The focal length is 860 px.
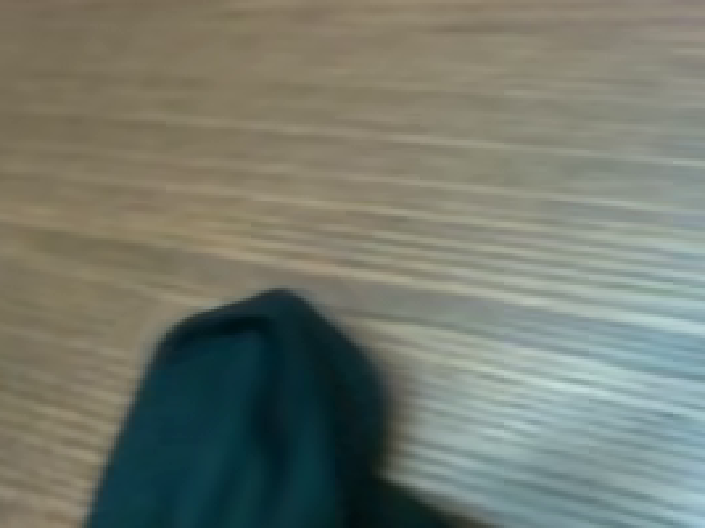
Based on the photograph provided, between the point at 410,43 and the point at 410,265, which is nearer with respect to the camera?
the point at 410,265

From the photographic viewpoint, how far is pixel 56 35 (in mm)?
316

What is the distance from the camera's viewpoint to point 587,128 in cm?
24.1

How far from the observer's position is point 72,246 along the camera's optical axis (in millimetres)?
283

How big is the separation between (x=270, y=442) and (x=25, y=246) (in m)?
0.127

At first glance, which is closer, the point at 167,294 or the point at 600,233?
the point at 600,233

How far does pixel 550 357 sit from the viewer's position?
223mm

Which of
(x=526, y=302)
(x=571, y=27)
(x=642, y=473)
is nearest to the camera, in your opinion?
(x=642, y=473)

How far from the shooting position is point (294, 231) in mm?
258

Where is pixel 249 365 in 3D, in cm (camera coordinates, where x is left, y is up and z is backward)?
(2.8, -2.8, -22.8)

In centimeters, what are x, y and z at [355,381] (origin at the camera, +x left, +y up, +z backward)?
(-0.1, -3.3, -23.7)

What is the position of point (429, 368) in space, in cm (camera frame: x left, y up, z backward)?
(-2.1, -2.9, -23.2)

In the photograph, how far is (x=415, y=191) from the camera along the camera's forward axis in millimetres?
251

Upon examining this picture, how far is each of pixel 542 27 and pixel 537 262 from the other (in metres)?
0.072

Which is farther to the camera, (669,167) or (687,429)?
(669,167)

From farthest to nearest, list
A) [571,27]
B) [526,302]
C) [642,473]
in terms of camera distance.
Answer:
[571,27] → [526,302] → [642,473]

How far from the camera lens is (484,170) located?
0.246 m

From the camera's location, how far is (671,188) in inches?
8.99

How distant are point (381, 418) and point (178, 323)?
0.233ft

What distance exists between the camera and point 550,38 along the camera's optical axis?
253 mm

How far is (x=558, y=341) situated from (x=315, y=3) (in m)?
0.137

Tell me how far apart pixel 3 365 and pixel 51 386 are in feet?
0.070

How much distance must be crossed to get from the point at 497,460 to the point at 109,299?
0.434ft
